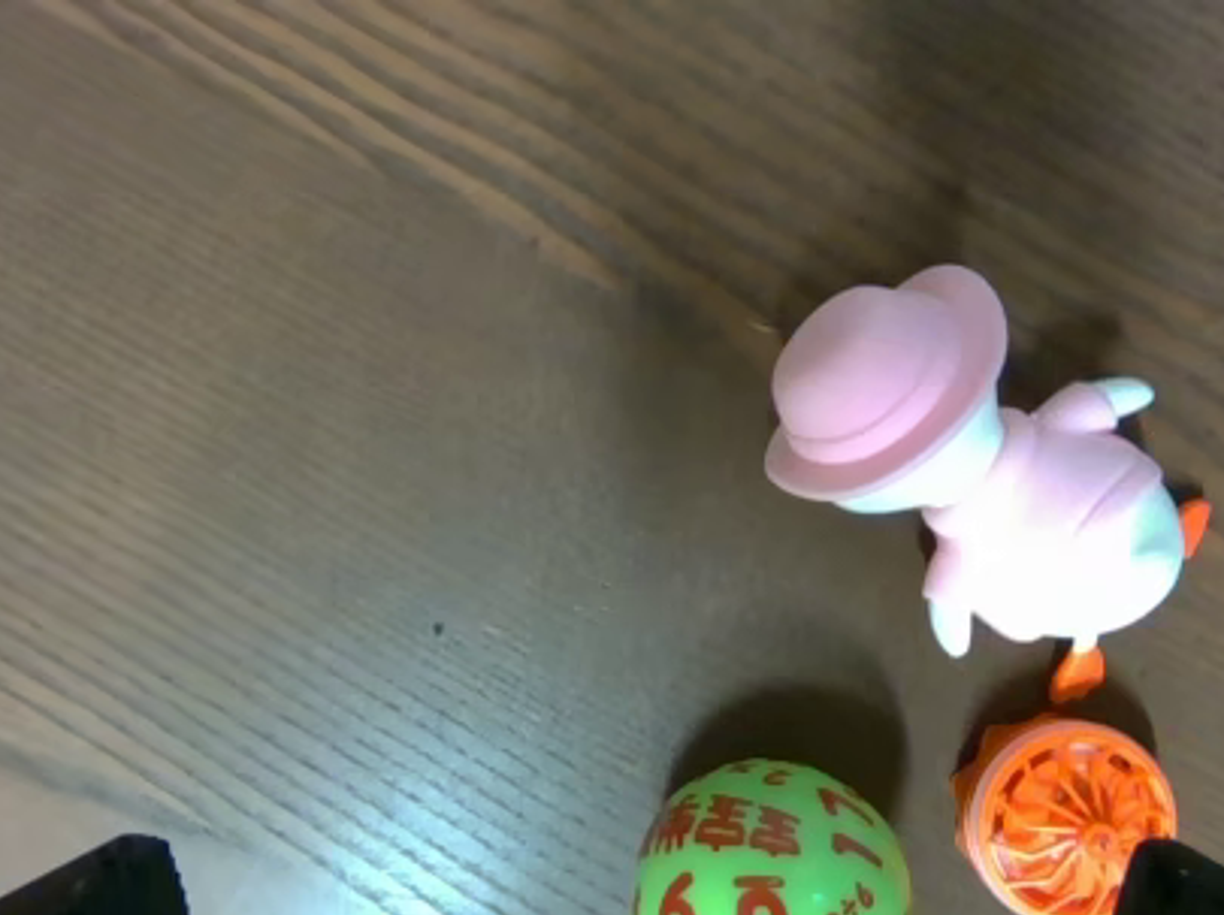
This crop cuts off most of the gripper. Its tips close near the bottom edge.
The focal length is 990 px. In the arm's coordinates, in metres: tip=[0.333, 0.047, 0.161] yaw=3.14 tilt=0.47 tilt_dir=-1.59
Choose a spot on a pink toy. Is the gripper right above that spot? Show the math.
Pink toy: pixel (1068, 539)
Spot straight below the gripper: (615, 677)
Offset right in the image ≈ 0.103 m
Offset up in the image ≈ 0.038 m
Image right, in the arm's axes = (cos(yaw), sin(yaw)) = (cos(3.14), sin(3.14)) = (-1.000, 0.002)
Image up, in the arm's axes = (-sin(yaw), cos(yaw)) = (-0.002, -1.000)
Move = offset right × image right + offset up × image up = 0.103 × (-1.000, 0.002) + 0.038 × (-0.002, -1.000) = (-0.103, -0.038) m
Target = tip + move = (0.333, 0.047) + (-0.103, -0.038) = (0.230, 0.009) m
Length of the move = √((-0.103)² + (-0.038)²) = 0.110 m
Lined up (within 0.02 m)? 0.110 ≥ 0.02, so no
